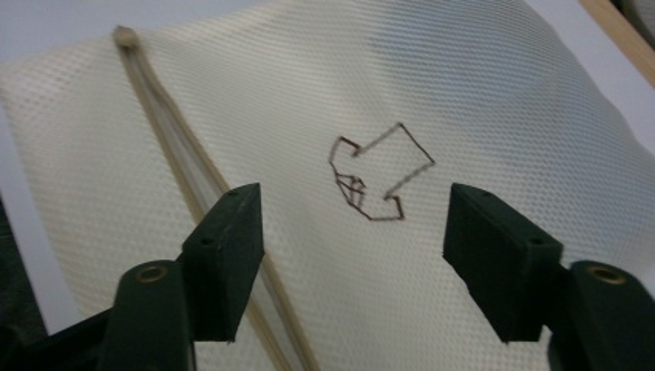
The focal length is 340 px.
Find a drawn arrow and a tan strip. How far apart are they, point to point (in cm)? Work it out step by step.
Drawn arrow: at (396, 144), depth ≈ 21.1 cm
Tan strip: at (635, 48), depth ≈ 32.2 cm
Offset in the image plane ≈ 27.5 cm
Depth offset = 32.2 − 21.1 = 11.1 cm
Distance = √(offset in the image plane² + depth offset²) = √(27.5² + 11.1²) = 29.7 cm
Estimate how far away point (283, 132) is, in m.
0.199
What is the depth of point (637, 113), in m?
0.296
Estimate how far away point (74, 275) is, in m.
0.150
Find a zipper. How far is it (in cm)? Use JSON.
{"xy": [198, 178], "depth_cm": 17.7}
